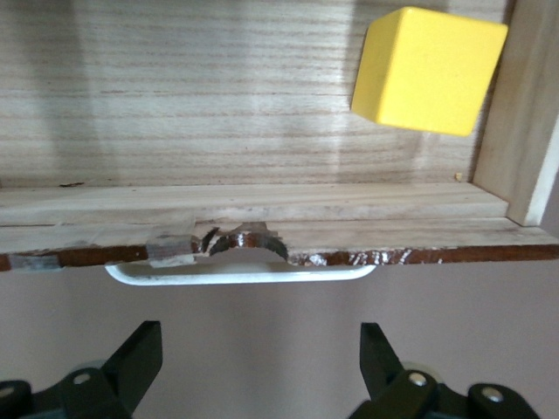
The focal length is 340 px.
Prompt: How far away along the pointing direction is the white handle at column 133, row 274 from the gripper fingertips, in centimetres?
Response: 6.5

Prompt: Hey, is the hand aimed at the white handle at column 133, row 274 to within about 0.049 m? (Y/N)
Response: N.

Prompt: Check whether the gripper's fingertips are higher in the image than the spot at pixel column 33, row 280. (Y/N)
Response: N.

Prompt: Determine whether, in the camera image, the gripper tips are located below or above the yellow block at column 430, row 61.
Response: Below.

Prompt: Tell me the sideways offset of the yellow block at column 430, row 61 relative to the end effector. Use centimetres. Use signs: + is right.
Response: 7.6

